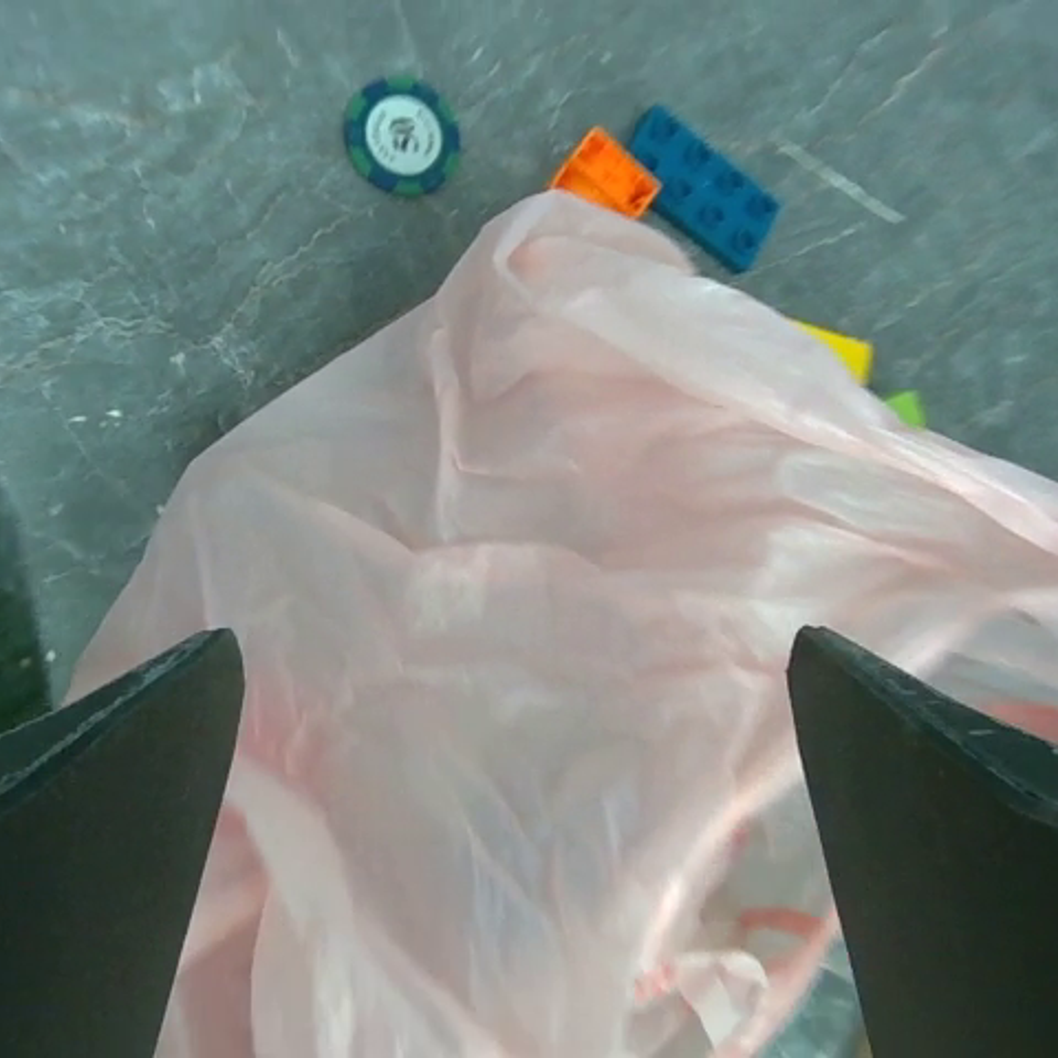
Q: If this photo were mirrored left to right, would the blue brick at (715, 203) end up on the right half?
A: no
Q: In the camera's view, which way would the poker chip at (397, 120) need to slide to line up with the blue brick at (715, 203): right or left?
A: right
